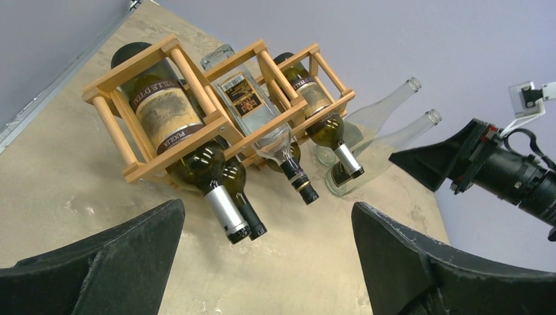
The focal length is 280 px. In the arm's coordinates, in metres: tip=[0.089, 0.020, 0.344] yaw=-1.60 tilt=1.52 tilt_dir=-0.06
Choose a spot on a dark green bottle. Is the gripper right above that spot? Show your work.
Dark green bottle: pixel (325, 131)
Spot straight below the gripper: (139, 311)
Gap right in the picture ≈ 0.222 m
Gap up in the picture ≈ 0.316 m
Picture right, in the arm's axes = (cos(yaw), sin(yaw)) = (cos(-1.60), sin(-1.60)) = (-0.029, -1.000)
Picture up, in the arm's axes = (-sin(yaw), cos(yaw)) = (1.000, -0.029)
Move = gap right × picture right + gap up × picture up = 0.222 × (-0.029, -1.000) + 0.316 × (1.000, -0.029) = (0.310, -0.231) m
Goal = tip + move = (0.089, 0.020) + (0.310, -0.231) = (0.399, -0.211) m
Distance to move = √(0.310² + (-0.231)²) = 0.387 m
Lined up (within 0.02 m)? 0.387 ≥ 0.02, so no
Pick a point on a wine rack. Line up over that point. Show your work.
Wine rack: pixel (101, 95)
Spot straight below the gripper: (139, 311)
Gap right in the picture ≈ -0.130 m
Gap up in the picture ≈ 0.186 m
Picture right, in the arm's axes = (cos(yaw), sin(yaw)) = (cos(-1.60), sin(-1.60)) = (-0.029, -1.000)
Picture up, in the arm's axes = (-sin(yaw), cos(yaw)) = (1.000, -0.029)
Move = gap right × picture right + gap up × picture up = -0.130 × (-0.029, -1.000) + 0.186 × (1.000, -0.029) = (0.190, 0.125) m
Goal = tip + move = (0.089, 0.020) + (0.190, 0.125) = (0.279, 0.145) m
Distance to move = √(0.190² + 0.125²) = 0.227 m
Lined up already (within 0.02 m)? 0.227 ≥ 0.02, so no
